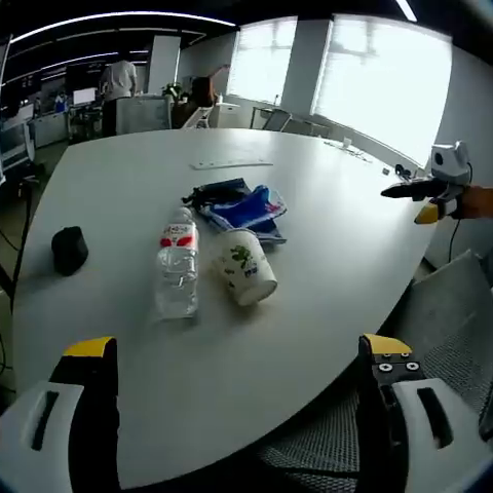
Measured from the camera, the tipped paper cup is 24.5 cm away.
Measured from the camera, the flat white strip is 66.0 cm away.
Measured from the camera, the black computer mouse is 24.8 cm away.
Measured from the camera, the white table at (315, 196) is 56.6 cm away.
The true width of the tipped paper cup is 5.7 cm.
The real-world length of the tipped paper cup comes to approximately 9.6 cm.
